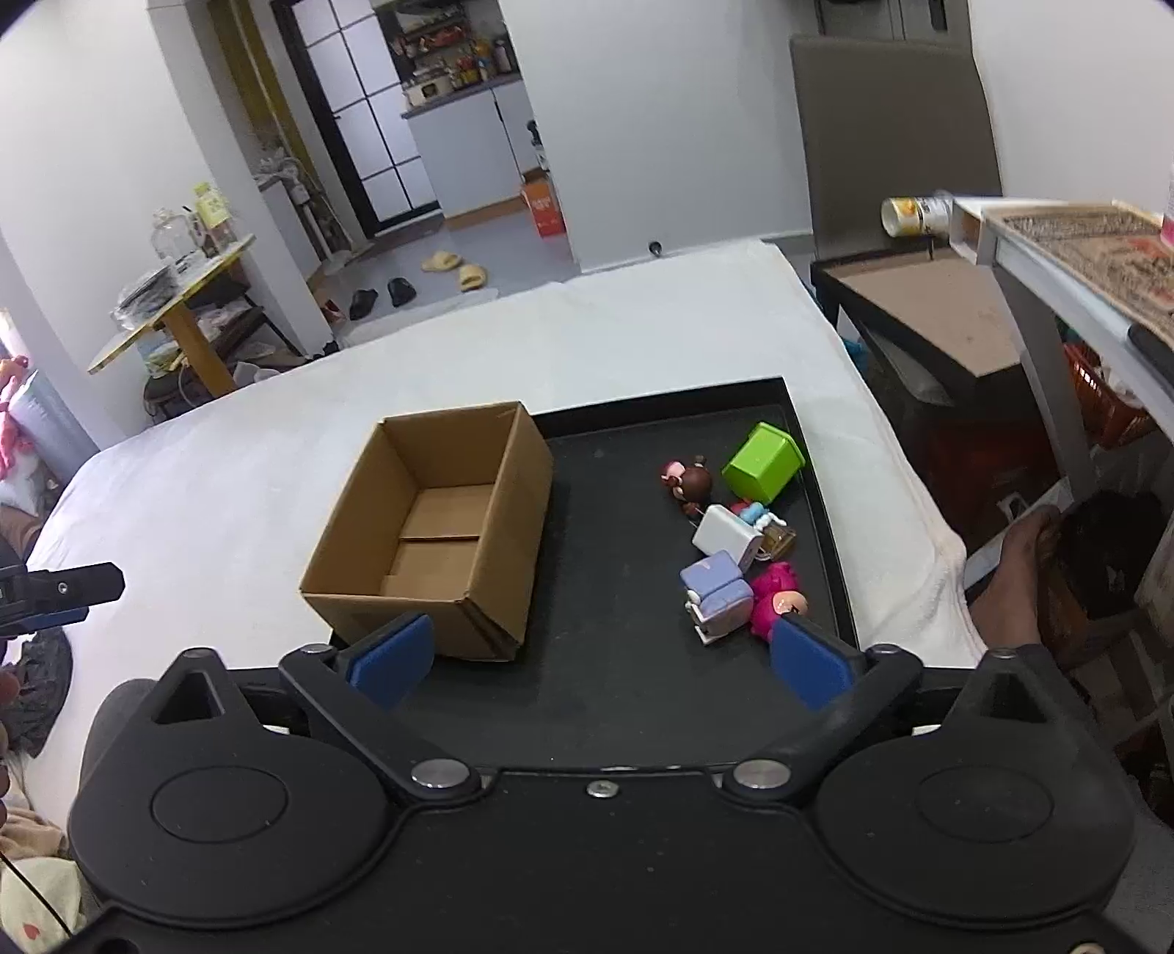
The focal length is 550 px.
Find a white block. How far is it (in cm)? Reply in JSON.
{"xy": [719, 531], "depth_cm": 40.8}
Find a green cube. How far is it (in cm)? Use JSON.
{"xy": [768, 459], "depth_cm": 41.7}
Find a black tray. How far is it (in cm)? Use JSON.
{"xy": [613, 680], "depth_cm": 37.5}
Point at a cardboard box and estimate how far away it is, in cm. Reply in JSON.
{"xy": [434, 528], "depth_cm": 50.2}
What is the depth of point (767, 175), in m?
1.49
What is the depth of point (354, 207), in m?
2.87
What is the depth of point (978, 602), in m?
0.54
